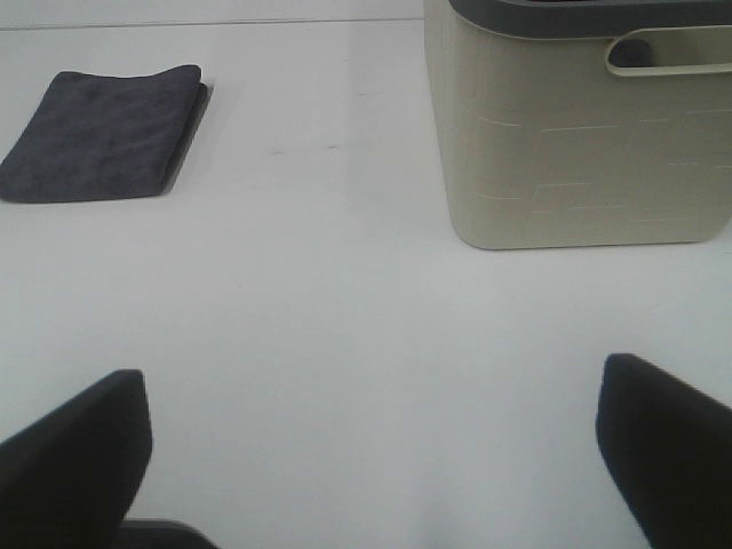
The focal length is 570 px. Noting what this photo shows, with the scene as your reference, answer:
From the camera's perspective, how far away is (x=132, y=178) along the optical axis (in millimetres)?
509

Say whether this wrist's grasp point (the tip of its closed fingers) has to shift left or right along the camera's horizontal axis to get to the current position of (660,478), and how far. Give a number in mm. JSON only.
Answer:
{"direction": "right", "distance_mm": 51}

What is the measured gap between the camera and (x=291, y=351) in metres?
0.406

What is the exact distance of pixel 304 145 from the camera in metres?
0.556

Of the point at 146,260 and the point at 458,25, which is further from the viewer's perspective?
the point at 146,260

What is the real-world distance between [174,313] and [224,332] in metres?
0.044

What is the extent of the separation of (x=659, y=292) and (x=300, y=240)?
27.8cm

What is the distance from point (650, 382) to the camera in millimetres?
104

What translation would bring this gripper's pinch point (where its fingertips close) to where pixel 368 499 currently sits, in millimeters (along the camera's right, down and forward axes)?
(1, 112, 218)

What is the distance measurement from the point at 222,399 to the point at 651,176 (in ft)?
1.057

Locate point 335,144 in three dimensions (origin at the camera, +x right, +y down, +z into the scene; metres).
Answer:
(-0.030, -0.107, 0.556)

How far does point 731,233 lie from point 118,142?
21.09 inches

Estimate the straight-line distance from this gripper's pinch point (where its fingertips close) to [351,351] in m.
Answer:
0.285

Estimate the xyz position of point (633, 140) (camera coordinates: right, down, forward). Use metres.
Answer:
(0.164, -0.071, 0.356)

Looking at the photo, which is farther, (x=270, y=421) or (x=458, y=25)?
(x=270, y=421)

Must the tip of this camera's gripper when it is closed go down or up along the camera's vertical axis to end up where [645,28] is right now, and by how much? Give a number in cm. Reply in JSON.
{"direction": "up", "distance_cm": 14.5}

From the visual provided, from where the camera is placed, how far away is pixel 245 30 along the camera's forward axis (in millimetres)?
704

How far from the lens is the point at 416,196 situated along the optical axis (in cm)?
50.4

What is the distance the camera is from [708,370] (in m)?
0.381

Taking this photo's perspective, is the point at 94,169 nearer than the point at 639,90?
No

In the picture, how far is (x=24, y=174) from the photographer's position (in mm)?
523

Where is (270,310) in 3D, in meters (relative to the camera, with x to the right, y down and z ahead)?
(-0.072, 0.042, 0.430)

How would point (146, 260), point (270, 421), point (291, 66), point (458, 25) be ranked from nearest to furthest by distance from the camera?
point (458, 25)
point (270, 421)
point (146, 260)
point (291, 66)

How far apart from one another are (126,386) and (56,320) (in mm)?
375

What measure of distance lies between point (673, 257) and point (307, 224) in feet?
0.955

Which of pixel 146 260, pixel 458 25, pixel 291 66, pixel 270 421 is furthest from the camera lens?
pixel 291 66

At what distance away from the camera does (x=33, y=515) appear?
8.1 centimetres
